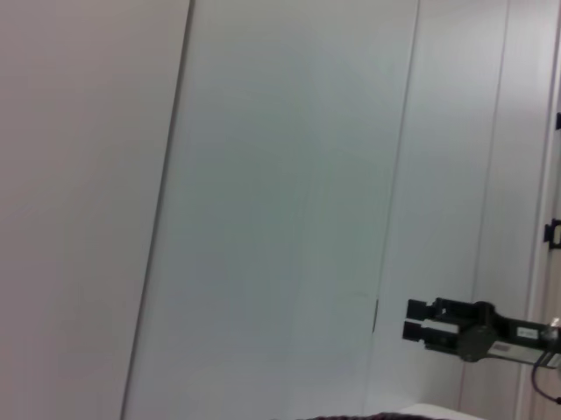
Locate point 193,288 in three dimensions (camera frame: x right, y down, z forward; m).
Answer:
(-0.068, 0.063, 0.444)

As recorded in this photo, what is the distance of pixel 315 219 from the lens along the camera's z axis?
57.9cm

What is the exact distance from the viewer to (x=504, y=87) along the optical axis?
1.070 m

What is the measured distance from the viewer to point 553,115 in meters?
1.390

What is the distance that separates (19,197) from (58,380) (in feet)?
0.410

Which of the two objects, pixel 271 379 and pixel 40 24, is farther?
pixel 271 379

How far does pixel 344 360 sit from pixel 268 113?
0.330 m

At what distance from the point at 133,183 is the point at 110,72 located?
0.256 ft

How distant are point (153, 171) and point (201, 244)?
79 mm

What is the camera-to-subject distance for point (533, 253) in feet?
4.559

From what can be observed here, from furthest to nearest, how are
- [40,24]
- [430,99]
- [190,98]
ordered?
[430,99]
[190,98]
[40,24]

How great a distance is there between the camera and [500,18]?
1.012 m

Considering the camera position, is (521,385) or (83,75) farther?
(521,385)

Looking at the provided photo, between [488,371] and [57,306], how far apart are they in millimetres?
1001

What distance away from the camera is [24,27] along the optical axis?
1.033 ft

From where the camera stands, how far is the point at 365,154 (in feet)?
2.148

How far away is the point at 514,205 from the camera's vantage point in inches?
47.70

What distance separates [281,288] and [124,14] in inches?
11.70

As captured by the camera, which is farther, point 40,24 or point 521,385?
point 521,385

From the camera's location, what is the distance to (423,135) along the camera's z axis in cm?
78.4

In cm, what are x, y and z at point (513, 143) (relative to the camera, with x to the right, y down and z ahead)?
(50.9, -14.8, 115.1)

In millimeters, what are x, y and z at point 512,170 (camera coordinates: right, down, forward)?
(516, -92, 1171)

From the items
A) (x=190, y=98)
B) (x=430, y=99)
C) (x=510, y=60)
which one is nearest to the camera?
(x=190, y=98)
